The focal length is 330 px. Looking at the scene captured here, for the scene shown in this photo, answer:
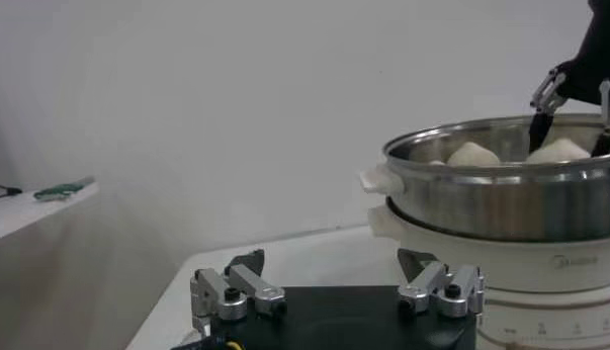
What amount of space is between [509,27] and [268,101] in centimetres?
50.3

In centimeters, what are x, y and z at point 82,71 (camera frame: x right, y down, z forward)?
(-43.6, -20.3, 66.0)

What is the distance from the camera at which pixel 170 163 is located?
0.71m

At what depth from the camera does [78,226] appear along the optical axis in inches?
29.04

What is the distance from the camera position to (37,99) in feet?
2.20

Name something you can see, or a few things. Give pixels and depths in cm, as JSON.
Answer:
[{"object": "steamer", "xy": [493, 201], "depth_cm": 29.4}]

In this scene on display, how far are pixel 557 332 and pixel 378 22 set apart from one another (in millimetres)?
567

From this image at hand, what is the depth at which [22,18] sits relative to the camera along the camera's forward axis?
0.64 m

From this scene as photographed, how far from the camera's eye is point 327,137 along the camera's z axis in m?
0.70

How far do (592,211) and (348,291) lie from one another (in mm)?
244

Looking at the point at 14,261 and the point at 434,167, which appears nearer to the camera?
the point at 434,167

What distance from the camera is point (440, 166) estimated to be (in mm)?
318

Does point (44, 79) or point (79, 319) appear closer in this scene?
point (44, 79)

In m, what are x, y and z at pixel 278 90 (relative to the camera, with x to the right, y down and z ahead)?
(-0.053, -0.170, 0.673)

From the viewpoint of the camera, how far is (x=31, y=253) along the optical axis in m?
0.75

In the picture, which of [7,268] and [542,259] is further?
[7,268]

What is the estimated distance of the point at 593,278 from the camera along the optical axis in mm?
294

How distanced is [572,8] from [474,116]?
10.68 inches
